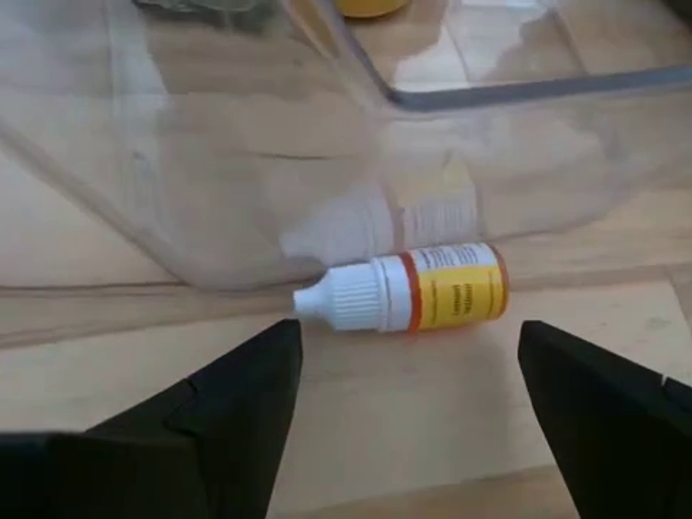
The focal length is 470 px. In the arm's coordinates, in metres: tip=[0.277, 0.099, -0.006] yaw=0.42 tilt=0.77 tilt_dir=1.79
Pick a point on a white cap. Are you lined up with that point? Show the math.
White cap: at (343, 300)
Where the gripper would land if lowered straight down: (414, 344)
Error right in the image ≈ -0.019 m
Error up in the image ≈ 0.007 m
Image right, in the arm's axes = (cos(yaw), sin(yaw)) = (cos(0.42), sin(0.42)) = (0.913, 0.408)
Image up, in the arm's axes = (-sin(yaw), cos(yaw)) = (-0.408, 0.913)
Move = error right × image right + error up × image up = -0.019 × (0.913, 0.408) + 0.007 × (-0.408, 0.913) = (-0.020, -0.001) m
Target = tip + move = (0.277, 0.099) + (-0.020, -0.001) = (0.257, 0.098) m
Length of the move = √((-0.020)² + (-0.001)²) = 0.02002 m
Lined up (within 0.02 m)? 0.02002 ≥ 0.02, so no
